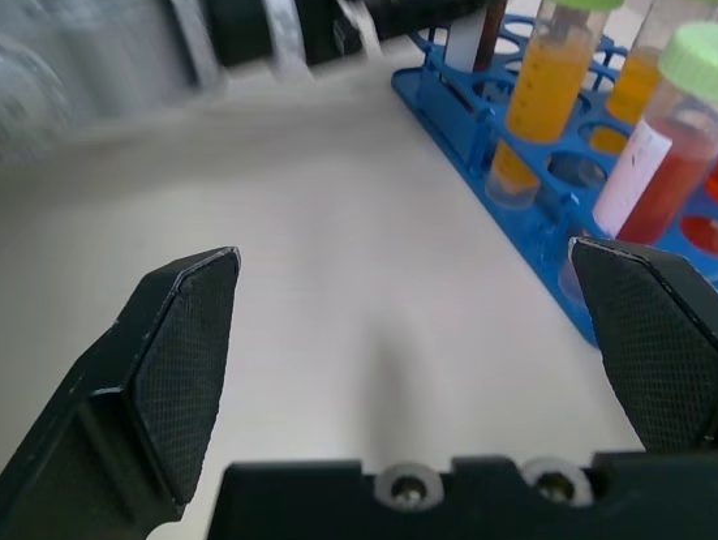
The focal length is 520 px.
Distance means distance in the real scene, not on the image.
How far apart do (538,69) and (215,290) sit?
7.24 inches

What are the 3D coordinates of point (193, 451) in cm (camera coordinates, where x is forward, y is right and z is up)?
(7.8, -2.5, -2.7)

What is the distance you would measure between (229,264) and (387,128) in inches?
9.25

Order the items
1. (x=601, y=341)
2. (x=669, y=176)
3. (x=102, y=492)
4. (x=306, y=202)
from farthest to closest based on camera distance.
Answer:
(x=306, y=202) → (x=669, y=176) → (x=601, y=341) → (x=102, y=492)

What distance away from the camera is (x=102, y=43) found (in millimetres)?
190

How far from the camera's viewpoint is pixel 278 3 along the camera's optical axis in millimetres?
204

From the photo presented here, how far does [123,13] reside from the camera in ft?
0.618

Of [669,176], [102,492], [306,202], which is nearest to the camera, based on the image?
[102,492]

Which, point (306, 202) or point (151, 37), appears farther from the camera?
point (306, 202)

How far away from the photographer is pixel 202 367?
0.272 feet

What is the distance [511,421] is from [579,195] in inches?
3.71

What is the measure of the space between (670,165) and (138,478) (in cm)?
17.8

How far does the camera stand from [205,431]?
8.3cm

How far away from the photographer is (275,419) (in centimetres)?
18.1

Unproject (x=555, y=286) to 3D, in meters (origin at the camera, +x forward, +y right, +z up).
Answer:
(0.234, 0.089, -0.007)

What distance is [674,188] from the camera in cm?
17.3

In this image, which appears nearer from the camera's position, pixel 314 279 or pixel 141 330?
pixel 141 330

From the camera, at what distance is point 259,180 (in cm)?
26.7

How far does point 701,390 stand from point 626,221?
0.139m

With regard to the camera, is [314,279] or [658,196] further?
[314,279]

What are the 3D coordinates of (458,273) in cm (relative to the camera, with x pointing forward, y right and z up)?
(24.0, 4.6, -0.1)

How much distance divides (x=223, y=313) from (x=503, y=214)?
0.197m

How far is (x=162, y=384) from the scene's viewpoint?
69mm
